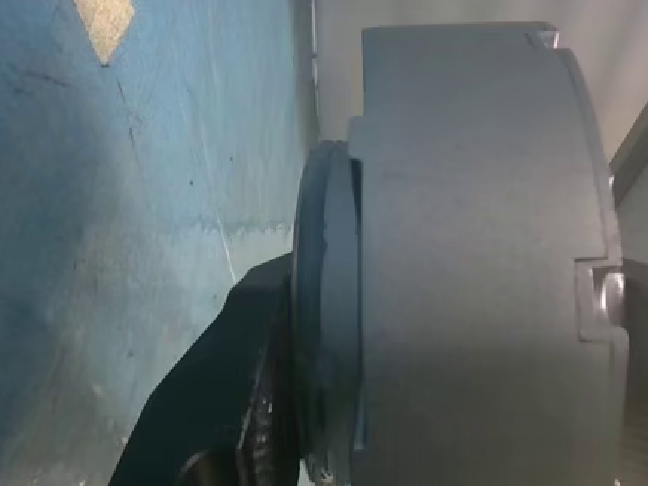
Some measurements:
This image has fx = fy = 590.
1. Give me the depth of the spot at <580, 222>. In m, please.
0.068 meters
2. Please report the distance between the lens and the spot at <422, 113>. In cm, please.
7.6 centimeters
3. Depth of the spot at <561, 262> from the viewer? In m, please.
0.067 meters
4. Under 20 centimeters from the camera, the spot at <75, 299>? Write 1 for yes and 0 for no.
1
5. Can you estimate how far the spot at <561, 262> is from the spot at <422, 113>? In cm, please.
2.6 centimeters
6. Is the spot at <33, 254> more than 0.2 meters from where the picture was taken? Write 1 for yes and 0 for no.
0
